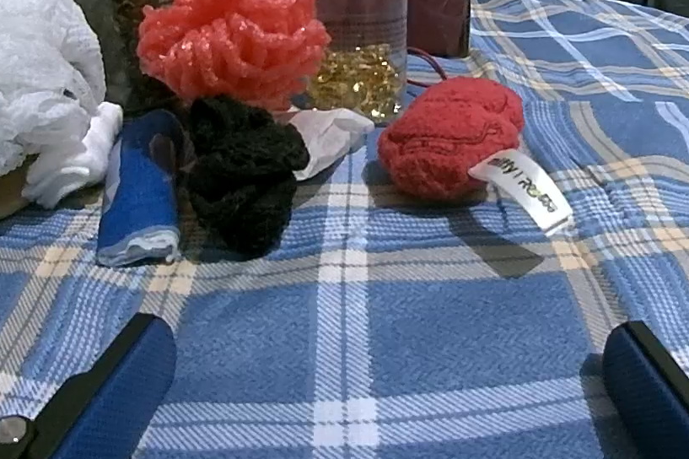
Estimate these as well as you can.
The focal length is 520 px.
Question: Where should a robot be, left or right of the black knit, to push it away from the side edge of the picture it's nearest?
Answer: left

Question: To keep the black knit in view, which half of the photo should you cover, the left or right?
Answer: right

